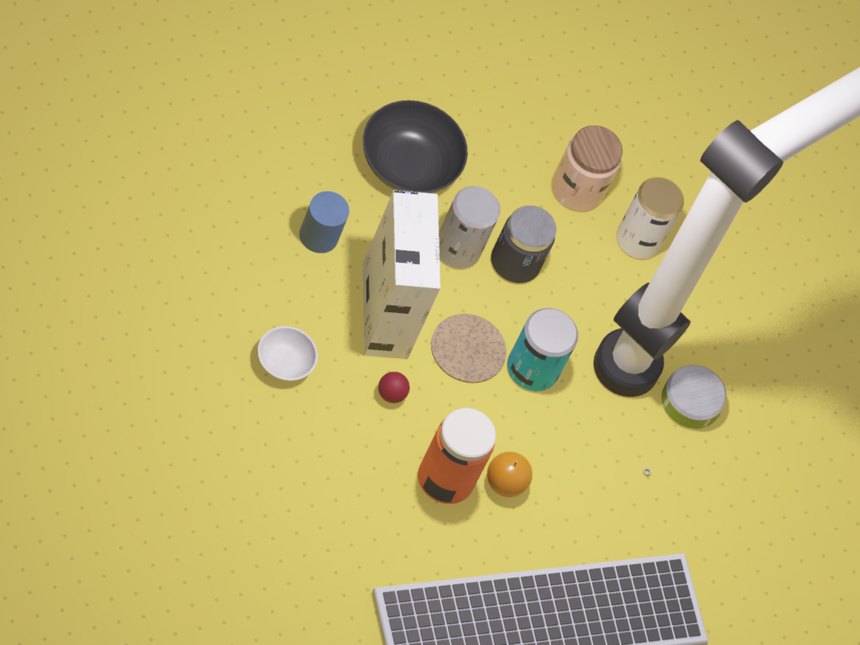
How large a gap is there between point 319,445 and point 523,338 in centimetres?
30.9

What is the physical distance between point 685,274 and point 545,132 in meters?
0.51

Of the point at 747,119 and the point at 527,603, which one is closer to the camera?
the point at 527,603

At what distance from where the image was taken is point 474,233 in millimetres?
5246

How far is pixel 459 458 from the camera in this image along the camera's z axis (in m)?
5.04

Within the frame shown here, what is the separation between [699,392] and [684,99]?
0.49 meters

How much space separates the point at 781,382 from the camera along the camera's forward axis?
5.36 m

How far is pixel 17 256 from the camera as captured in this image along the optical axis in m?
5.19

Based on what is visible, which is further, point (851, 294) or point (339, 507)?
point (851, 294)

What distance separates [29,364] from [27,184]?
27.5 centimetres

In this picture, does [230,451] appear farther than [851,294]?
No

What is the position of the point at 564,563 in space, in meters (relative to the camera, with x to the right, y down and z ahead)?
(0.178, 0.320, 5.154)

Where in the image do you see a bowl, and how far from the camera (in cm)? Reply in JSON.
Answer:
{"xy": [287, 353], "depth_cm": 520.9}

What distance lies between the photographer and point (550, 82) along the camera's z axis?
551.7 centimetres

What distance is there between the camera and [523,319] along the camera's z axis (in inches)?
209.46

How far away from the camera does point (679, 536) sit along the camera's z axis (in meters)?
5.21

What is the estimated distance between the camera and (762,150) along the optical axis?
481.4 centimetres

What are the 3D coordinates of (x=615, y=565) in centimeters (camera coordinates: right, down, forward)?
(24.7, 32.3, 515.3)

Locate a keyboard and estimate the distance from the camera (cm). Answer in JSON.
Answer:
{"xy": [550, 607], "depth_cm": 509.9}
